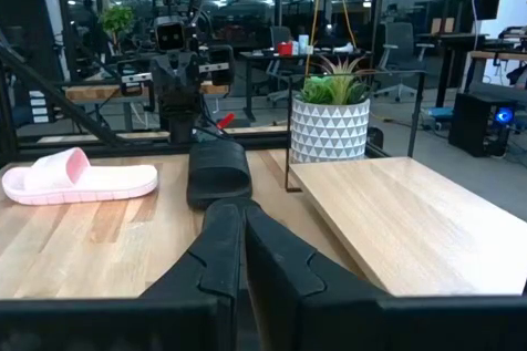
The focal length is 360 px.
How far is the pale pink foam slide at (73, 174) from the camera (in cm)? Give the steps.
True span ≈ 24.0 cm
Edge pixels: (2, 180), (155, 169)
Apparent span = sqrt((155 - 2)^2 + (180 - 169)^2) = 153 px
Depth = focal length * true span / apparent span = 360 * 24.0 / 153 = 56.5 cm
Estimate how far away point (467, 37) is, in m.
3.575
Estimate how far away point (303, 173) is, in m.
0.524
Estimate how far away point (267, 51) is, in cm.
468.2
